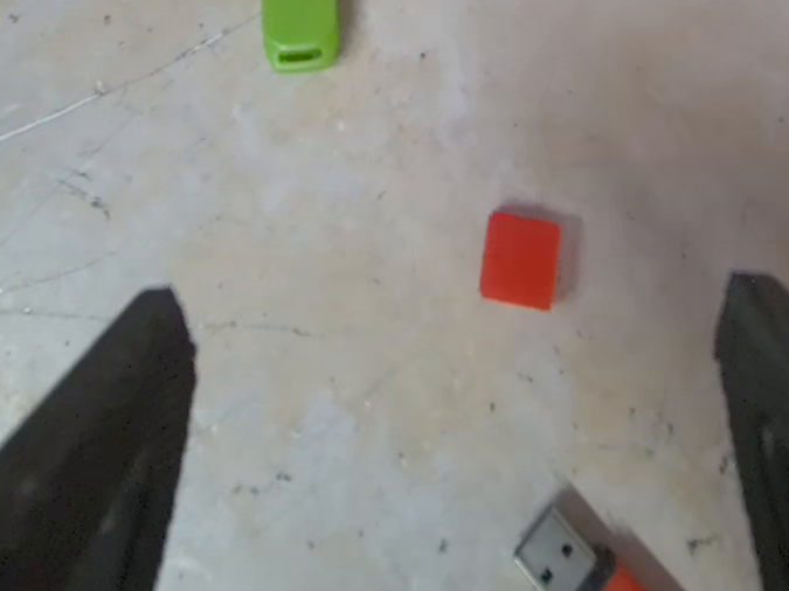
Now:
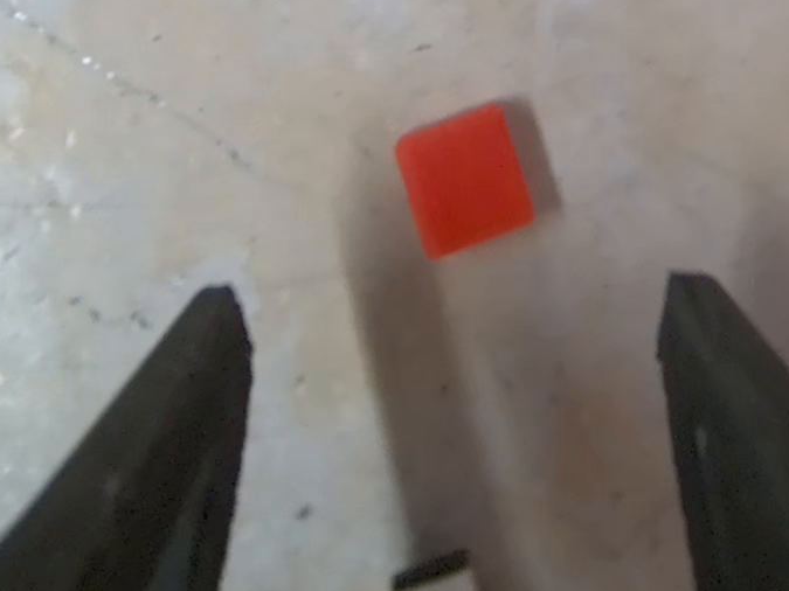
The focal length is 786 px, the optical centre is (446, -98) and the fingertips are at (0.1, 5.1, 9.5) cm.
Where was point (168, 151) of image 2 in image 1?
[256, 353]
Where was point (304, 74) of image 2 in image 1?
[317, 254]
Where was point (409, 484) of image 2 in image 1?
[498, 484]
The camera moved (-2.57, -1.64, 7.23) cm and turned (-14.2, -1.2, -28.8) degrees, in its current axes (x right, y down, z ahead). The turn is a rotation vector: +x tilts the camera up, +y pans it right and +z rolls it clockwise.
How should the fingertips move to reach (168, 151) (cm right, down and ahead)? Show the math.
Same point in image 1: (256, 353)
Lens distortion: small, but non-square pixels can throw off triangulation
Depth by eye ≈ 12.1 cm
Right of the camera ≈ -4.3 cm
Down from the camera ≈ 3.6 cm
Offset = (right, down, depth) - fingertips = (-4.3, 3.6, 12.1) - (0.1, 5.1, 9.5) = (-4.4, -1.5, 2.6) cm
Is that point where the fingertips would close? no
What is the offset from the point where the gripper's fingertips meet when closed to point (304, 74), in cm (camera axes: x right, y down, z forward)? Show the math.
Same point in image 1: (317, 254)
Lens distortion: small, but non-square pixels can throw off triangulation
Depth by eye ≈ 12.3 cm
Right of the camera ≈ -2.2 cm
Down from the camera ≈ 2.5 cm
Offset = (right, down, depth) - fingertips = (-2.2, 2.5, 12.3) - (0.1, 5.1, 9.5) = (-2.3, -2.6, 2.8) cm
Is that point where the fingertips would close? no
